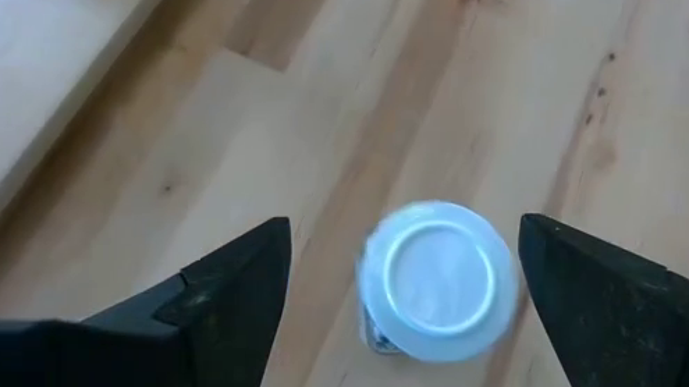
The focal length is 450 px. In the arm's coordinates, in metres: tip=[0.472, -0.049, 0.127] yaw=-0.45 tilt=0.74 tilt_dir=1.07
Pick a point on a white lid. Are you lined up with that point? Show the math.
White lid: pixel (437, 279)
Where the gripper would land if lowered vertically: (392, 253)
Gap right in the picture ≈ 0.013 m
Gap up in the picture ≈ -0.007 m
Picture right, in the arm's axes = (cos(yaw), sin(yaw)) = (cos(-0.45), sin(-0.45)) = (0.900, -0.435)
Picture up, in the arm's axes = (-sin(yaw), cos(yaw)) = (0.435, 0.900)
Move = gap right × picture right + gap up × picture up = 0.013 × (0.900, -0.435) + (-0.007) × (0.435, 0.900) = (0.009, -0.012) m
Goal = tip + move = (0.472, -0.049) + (0.009, -0.012) = (0.481, -0.061) m
Length of the move = √(0.009² + (-0.012)²) = 0.015 m
Lined up (within 0.02 m)? 0.015 < 0.02, so yes
